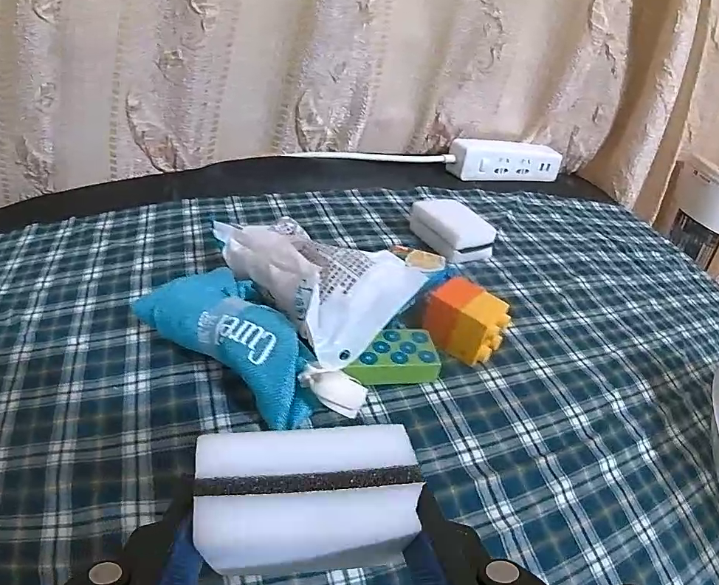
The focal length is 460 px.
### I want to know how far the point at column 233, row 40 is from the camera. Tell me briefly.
Estimated at 0.378 meters.

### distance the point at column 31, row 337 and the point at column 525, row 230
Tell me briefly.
roughly 0.435 meters

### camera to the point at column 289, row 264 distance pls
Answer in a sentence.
I'd estimate 0.234 meters.

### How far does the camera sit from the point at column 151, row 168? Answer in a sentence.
Its depth is about 0.434 meters.

